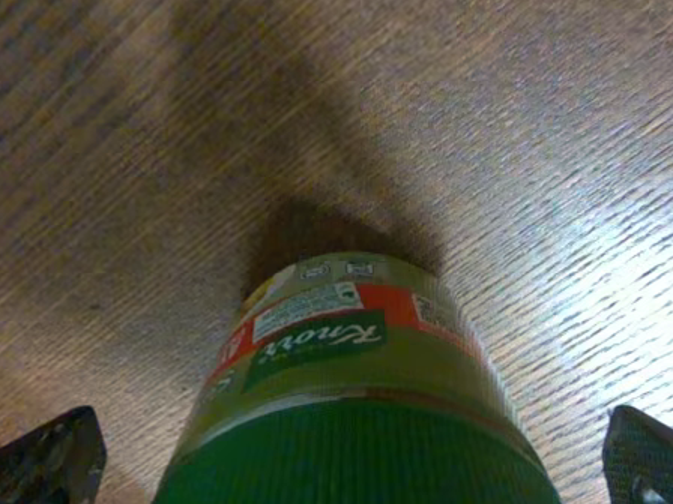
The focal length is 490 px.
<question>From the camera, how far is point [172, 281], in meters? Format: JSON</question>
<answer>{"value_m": 0.129}</answer>
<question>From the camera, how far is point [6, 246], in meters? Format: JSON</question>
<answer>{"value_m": 0.126}</answer>
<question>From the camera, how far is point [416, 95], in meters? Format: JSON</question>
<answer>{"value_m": 0.110}</answer>
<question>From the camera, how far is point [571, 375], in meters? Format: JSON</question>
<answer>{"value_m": 0.136}</answer>
